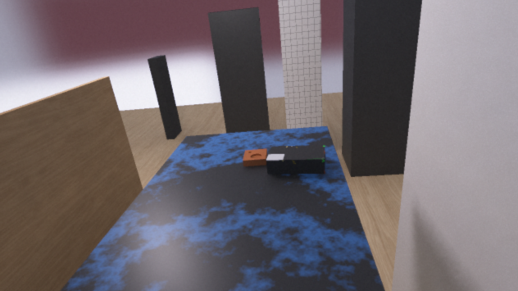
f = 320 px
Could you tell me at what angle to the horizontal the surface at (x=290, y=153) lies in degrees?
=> 0 degrees.
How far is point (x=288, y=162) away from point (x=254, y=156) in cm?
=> 13.7 cm.
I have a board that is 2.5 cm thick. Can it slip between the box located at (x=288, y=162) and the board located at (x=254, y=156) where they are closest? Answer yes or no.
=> No.
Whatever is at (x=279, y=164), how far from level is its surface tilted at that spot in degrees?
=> 88 degrees.
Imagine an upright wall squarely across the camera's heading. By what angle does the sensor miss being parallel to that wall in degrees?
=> 21 degrees.
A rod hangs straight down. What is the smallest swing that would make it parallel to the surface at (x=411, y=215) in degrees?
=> 0 degrees.
